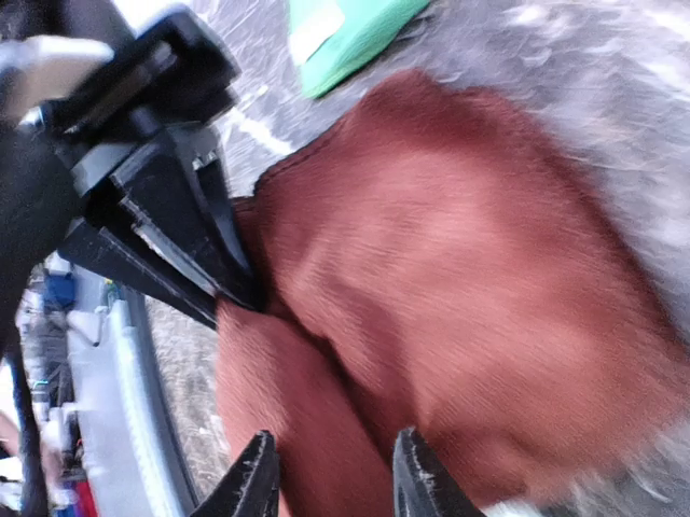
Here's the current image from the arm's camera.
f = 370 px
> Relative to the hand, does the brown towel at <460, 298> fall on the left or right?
right
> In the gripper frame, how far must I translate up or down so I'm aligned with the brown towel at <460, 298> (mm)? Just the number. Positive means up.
31
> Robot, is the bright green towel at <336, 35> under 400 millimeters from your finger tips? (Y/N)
Y.
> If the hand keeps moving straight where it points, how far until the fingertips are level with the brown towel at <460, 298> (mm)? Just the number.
28
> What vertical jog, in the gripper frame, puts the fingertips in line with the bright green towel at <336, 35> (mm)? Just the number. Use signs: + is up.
121
